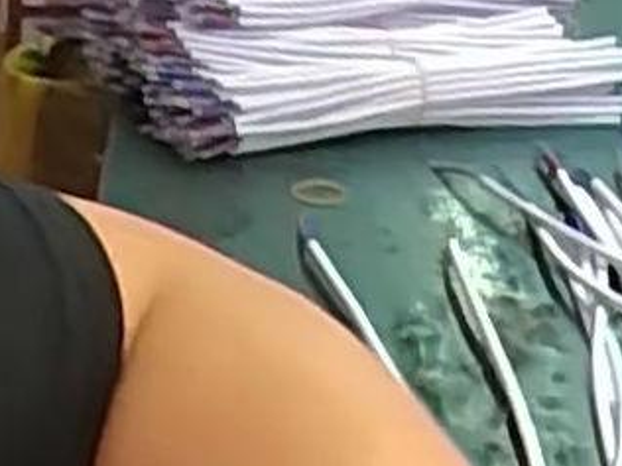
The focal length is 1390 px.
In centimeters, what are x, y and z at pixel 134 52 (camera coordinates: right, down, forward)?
(-12.1, -12.4, 96.9)

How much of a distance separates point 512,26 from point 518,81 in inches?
3.35

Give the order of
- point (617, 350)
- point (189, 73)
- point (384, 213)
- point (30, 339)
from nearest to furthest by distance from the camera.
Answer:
point (30, 339) → point (617, 350) → point (384, 213) → point (189, 73)

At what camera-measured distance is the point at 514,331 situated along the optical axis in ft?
2.183

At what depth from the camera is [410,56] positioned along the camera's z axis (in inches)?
38.29

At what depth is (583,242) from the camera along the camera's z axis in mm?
711

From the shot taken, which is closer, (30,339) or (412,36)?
(30,339)

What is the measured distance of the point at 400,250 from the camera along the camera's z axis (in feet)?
2.508

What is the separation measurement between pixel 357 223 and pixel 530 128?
0.181 metres

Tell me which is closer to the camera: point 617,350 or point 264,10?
point 617,350

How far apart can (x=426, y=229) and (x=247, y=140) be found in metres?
0.151

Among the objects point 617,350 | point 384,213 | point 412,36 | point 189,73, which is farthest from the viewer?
point 412,36

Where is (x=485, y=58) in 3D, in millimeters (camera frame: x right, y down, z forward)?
(123, -124, 981)

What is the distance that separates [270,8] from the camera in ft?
3.304

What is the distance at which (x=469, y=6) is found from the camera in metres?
1.047

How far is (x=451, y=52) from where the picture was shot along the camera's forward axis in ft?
3.243

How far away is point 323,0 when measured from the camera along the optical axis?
3.337ft

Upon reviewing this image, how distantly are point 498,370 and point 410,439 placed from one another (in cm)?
33.1

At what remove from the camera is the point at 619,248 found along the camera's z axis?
70.8cm

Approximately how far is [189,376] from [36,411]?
0.033 m

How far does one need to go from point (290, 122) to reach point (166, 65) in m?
0.111

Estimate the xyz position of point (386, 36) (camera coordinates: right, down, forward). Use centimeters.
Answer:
(5.4, -14.0, 99.1)

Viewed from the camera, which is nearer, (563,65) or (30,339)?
(30,339)
